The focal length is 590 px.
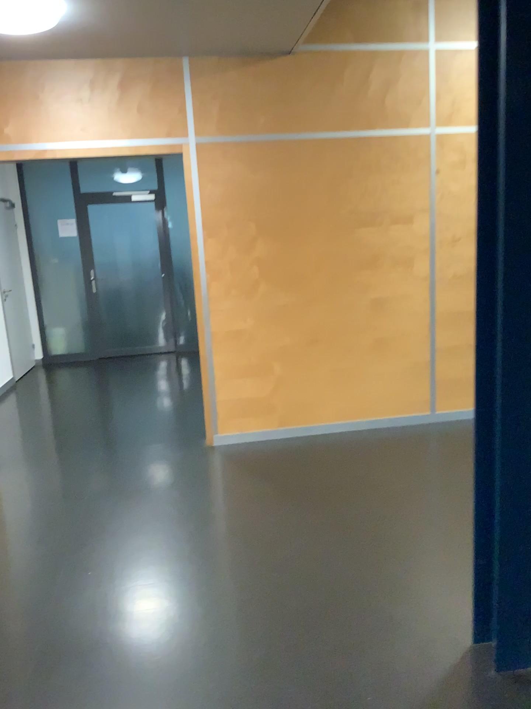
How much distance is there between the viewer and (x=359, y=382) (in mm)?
4273

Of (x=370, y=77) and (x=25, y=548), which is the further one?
(x=370, y=77)

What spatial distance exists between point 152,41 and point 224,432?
253 cm

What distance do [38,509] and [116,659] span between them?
1525 millimetres

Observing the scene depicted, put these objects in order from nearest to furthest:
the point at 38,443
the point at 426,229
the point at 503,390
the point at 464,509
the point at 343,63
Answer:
1. the point at 503,390
2. the point at 464,509
3. the point at 343,63
4. the point at 426,229
5. the point at 38,443

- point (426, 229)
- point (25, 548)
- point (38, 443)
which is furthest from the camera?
point (38, 443)

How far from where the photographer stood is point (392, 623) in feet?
7.15

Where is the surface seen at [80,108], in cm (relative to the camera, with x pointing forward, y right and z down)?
(367, -115, -149)

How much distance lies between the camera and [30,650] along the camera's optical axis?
83.3 inches

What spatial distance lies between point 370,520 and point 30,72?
3.33 meters

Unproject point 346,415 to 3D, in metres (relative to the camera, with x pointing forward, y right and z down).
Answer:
(4.31, 0.60, 0.51)

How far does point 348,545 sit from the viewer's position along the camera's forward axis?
2.75 meters

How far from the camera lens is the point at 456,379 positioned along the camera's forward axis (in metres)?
4.36

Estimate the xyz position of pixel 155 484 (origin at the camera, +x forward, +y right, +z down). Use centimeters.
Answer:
(353, -66, 83)

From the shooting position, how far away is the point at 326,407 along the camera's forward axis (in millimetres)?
4277

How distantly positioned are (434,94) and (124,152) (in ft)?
6.93

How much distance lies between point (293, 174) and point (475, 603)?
9.34 ft

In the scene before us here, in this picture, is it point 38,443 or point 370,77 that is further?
point 38,443

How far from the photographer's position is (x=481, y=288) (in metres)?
1.77

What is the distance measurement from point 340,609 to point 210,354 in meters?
2.14

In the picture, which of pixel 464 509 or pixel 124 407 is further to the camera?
pixel 124 407

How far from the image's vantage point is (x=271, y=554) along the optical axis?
271 cm

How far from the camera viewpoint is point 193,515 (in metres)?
3.14
